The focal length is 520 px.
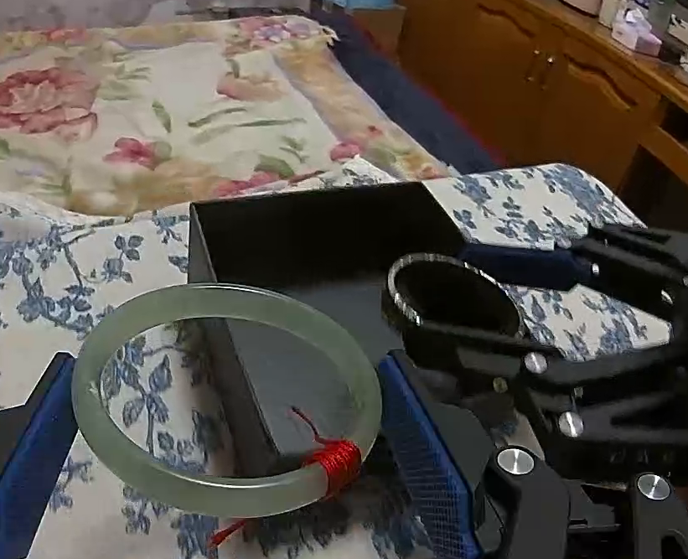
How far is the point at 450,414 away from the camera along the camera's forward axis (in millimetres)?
99

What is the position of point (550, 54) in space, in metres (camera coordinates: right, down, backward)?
(0.648, -0.635, -1.347)

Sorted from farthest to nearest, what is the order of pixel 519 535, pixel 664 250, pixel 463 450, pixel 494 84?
1. pixel 494 84
2. pixel 664 250
3. pixel 463 450
4. pixel 519 535

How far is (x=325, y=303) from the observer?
277 mm

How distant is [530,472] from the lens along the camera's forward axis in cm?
8.0

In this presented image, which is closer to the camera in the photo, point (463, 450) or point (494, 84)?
point (463, 450)

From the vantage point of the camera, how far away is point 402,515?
21.0 centimetres

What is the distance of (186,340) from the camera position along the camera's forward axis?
24.2 cm

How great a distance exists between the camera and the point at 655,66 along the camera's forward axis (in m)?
1.163

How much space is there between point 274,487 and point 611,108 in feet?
4.754

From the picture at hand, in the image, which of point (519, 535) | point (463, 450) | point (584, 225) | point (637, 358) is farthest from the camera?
point (584, 225)

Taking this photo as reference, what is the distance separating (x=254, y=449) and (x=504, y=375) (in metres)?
0.088

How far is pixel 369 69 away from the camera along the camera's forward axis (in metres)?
1.203

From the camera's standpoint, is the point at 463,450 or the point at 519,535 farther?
the point at 463,450

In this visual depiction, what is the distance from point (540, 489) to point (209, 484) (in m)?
0.062

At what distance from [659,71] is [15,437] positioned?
1529 millimetres

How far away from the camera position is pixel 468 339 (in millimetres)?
170

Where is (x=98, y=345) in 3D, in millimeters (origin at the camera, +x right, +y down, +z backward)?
(-57, 17, -112)

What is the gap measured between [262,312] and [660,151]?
136.5 cm

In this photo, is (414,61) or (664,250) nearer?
(664,250)

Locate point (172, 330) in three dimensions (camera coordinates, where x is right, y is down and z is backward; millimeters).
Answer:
(-84, 26, -244)

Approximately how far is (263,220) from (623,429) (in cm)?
18.5

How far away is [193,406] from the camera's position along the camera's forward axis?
221 mm
